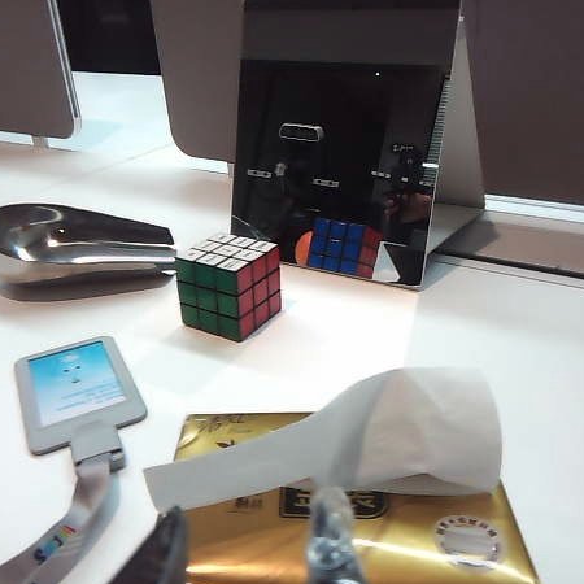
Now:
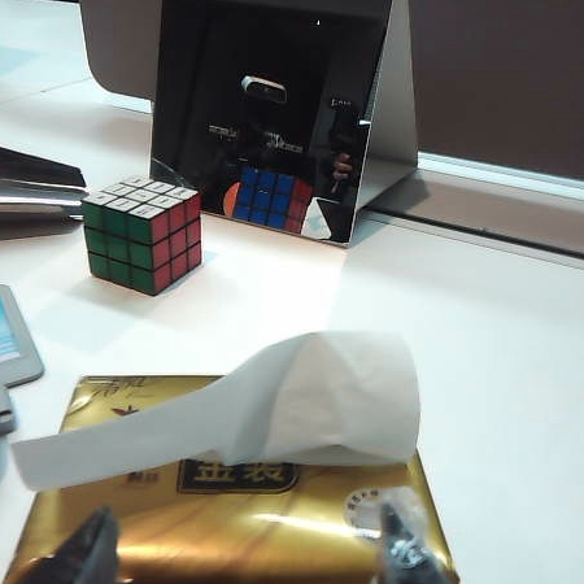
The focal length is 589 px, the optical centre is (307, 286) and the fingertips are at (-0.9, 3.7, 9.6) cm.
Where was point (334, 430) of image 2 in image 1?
[421, 459]
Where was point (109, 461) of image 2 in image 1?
[219, 487]
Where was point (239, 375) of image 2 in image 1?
[331, 409]
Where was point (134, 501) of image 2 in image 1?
[242, 524]
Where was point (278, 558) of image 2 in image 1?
[374, 578]
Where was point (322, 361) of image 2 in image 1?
[407, 395]
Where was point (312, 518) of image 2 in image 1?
[404, 542]
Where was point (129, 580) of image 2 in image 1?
out of view
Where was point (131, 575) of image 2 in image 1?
out of view
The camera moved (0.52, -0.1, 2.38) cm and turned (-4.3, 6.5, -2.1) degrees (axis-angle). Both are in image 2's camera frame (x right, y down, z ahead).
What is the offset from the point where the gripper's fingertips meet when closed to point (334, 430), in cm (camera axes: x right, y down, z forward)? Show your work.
Match in image 1: (421, 459)
Lens distortion: small
Without the rotation = (421, 459) rotated by (4.3, -6.5, 2.1) degrees = (346, 412)
Parallax in y = 412 - 430 = -18 px
Pixels from centre = 412 - 286 = 126 px
Depth = (focal length · move down - pixels from centre · move ahead) / parallax = (589 · (-0.1) - 126 · 2.38) / (-18) = (-58.9 - 299.88) / (-18) = -358.78 / (-18) = 19.9 cm
Right of the camera = (x - centre x) · depth / focal length = (334 - 307) · 19.9 / 589 = 0.9 cm
Down from the camera = (y - centre y) · depth / focal length = (430 - 286) · 19.9 / 589 = 4.9 cm
From the fingertips = (right, down, depth) - fingertips = (0.9, 4.9, 19.9) - (-0.9, 3.7, 9.6) = (1.8, 1.2, 10.3) cm
If I closed now, would that point be between the fingertips? no
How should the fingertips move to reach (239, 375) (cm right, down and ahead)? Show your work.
Match in image 1: (331, 409)
Lens distortion: small
Without the rotation = (331, 409) rotated by (4.3, -6.5, 2.1) degrees = (261, 363)
Parallax in x = 261 - 239 = 22 px
Pixels from centre = 261 - 307 = -46 px
Depth = (focal length · move right - pixels from centre · move ahead) / parallax = (589 · 0.52 - (-46) · 2.38) / 22 = (306.28 - (-109.48)) / 22 = 415.76 / 22 = 18.9 cm
Right of the camera = (x - centre x) · depth / focal length = (239 - 307) · 18.9 / 589 = -2.2 cm
Down from the camera = (y - centre y) · depth / focal length = (375 - 286) · 18.9 / 589 = 2.9 cm
From the fingertips = (right, down, depth) - fingertips = (-2.2, 2.9, 18.9) - (-0.9, 3.7, 9.6) = (-1.3, -0.8, 9.3) cm
If I closed now, would that point be between the fingertips? no
